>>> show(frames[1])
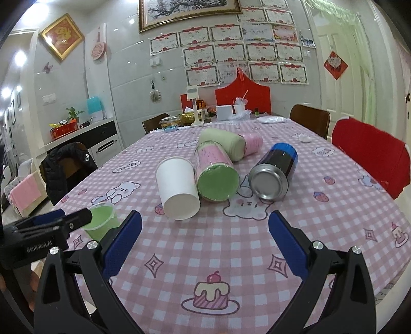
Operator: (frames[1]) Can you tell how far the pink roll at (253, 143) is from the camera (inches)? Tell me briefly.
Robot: It's roughly 14.9 inches from the lens.
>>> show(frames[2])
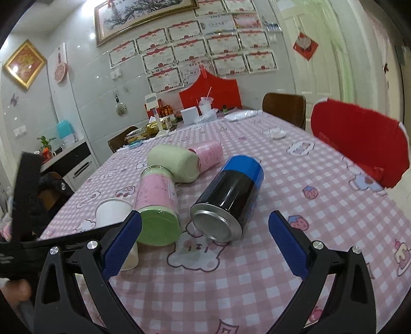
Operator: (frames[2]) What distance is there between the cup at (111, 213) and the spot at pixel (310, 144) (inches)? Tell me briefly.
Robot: It comes to 17.0 inches.
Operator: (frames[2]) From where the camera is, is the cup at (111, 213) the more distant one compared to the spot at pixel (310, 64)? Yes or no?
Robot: no
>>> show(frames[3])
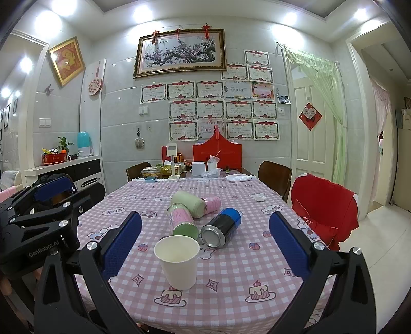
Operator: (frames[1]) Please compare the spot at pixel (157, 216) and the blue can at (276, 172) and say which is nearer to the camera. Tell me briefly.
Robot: The blue can at (276, 172) is closer.
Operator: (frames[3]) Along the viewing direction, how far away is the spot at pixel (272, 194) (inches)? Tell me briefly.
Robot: Its depth is about 26.3 inches.
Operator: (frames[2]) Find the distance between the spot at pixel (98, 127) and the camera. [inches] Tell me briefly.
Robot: Estimated at 48.3 inches.
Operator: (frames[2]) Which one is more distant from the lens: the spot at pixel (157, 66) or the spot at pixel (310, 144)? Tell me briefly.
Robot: The farther one is the spot at pixel (157, 66).
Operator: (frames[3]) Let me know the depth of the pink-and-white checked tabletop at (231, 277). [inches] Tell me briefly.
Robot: 9.6 inches or so.
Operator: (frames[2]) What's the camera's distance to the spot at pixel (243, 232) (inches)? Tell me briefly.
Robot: Maybe 7.2 inches.
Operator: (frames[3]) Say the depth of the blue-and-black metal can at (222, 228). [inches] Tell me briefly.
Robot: Maybe 13.2 inches.
